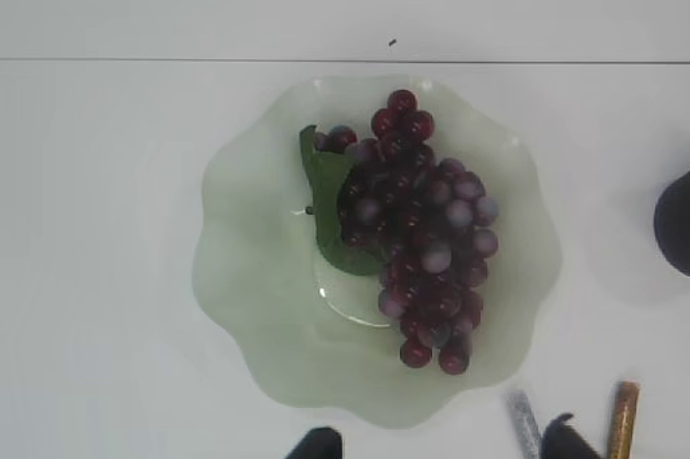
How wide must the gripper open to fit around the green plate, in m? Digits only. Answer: 0.214
